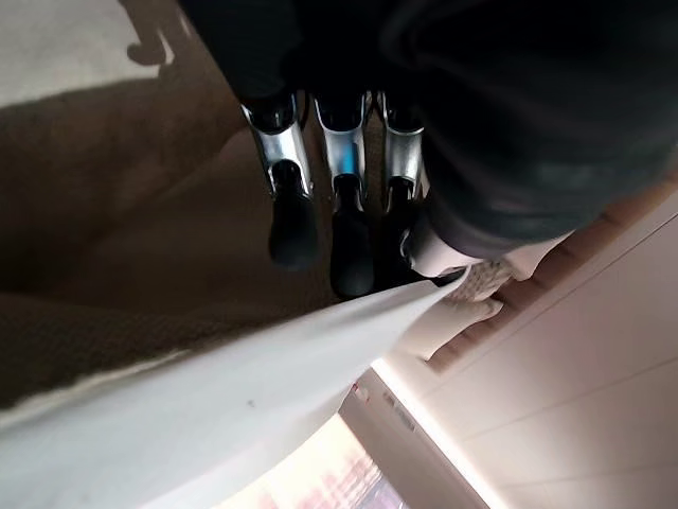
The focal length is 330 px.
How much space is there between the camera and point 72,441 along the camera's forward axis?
9.4 cm

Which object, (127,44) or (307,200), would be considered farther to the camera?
(127,44)

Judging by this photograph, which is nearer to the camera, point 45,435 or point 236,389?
point 45,435

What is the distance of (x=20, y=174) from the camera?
18.8 cm

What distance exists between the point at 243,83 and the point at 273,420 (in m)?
0.15

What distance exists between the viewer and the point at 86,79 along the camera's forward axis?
200 millimetres

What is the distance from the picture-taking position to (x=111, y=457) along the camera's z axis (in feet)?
0.36

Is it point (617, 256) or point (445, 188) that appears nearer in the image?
point (445, 188)

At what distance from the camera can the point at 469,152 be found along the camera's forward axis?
0.06 m

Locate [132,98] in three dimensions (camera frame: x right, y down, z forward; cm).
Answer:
(-13.7, -11.3, 21.5)

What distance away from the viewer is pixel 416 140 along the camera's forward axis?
0.12 metres

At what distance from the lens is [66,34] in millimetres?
190

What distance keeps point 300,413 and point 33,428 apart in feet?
0.35

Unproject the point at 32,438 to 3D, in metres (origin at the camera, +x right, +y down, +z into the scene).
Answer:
(-0.081, 0.043, 0.085)

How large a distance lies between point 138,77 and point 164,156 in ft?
0.16

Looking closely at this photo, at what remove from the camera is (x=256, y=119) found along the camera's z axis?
0.11 m

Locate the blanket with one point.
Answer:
[127,245]

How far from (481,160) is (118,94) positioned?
244 mm
